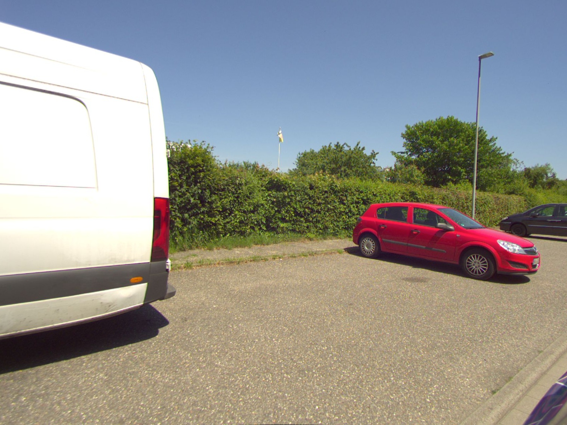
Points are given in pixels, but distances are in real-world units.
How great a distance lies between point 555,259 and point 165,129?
11.7m

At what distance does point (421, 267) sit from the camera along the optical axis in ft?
26.0

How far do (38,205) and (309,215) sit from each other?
8.89 meters

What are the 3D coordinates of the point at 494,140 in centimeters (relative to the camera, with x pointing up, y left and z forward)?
(637, -1948, 3241)

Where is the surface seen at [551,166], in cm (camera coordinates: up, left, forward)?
(477, -2907, 3804)

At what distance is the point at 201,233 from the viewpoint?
8440 millimetres

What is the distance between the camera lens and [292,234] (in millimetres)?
10584

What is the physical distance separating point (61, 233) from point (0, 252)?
0.39 metres

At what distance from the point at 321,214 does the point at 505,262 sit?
5.60 metres

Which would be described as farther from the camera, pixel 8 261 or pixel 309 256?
pixel 309 256

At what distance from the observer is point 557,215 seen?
53.9 ft

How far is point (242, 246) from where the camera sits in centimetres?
896

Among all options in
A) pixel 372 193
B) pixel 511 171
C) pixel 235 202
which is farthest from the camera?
pixel 511 171

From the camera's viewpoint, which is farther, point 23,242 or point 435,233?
point 435,233

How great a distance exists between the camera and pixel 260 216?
9761 mm

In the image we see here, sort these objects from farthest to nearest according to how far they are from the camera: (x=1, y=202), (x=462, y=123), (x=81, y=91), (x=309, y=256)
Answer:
1. (x=462, y=123)
2. (x=309, y=256)
3. (x=81, y=91)
4. (x=1, y=202)

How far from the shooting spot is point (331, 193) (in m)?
11.8

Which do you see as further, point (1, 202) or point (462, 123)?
point (462, 123)

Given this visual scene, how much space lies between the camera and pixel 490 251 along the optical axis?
7.00m

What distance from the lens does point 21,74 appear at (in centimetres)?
262

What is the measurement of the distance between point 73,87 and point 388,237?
738 cm

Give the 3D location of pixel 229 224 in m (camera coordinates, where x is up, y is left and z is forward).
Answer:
(-0.31, 1.42, 9.17)

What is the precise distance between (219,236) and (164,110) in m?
5.76
